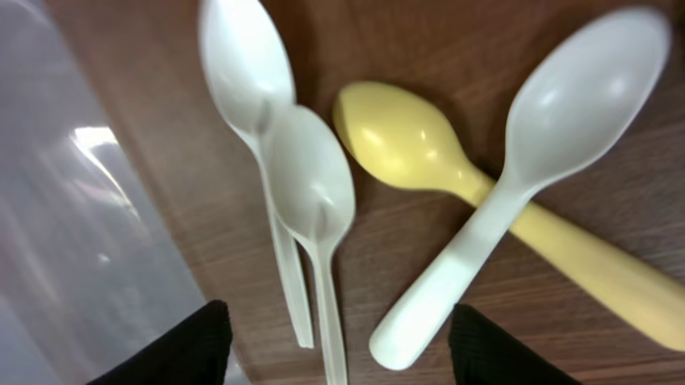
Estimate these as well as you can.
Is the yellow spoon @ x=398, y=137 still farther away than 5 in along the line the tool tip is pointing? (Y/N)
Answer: N.
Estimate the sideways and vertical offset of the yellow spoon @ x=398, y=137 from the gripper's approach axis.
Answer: Right: 0.9 in, up: 1.4 in.
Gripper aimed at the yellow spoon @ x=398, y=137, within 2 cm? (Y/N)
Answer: N.
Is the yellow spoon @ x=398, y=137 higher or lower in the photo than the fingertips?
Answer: Higher.
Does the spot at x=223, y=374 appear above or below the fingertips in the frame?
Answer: Below.
